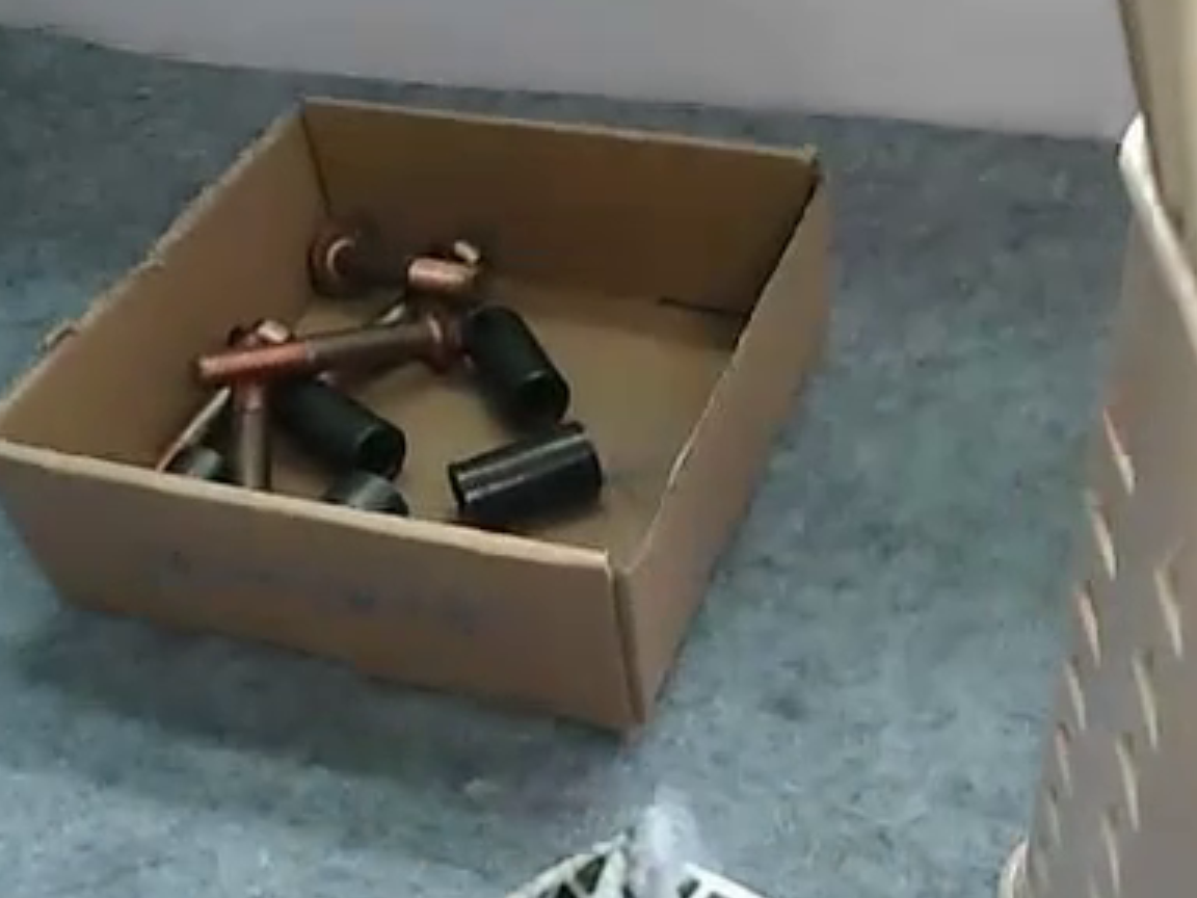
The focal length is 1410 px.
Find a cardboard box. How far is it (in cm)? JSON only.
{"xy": [665, 263], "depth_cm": 38.8}
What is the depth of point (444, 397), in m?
0.377
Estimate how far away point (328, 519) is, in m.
0.276
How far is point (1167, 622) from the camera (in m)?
0.154
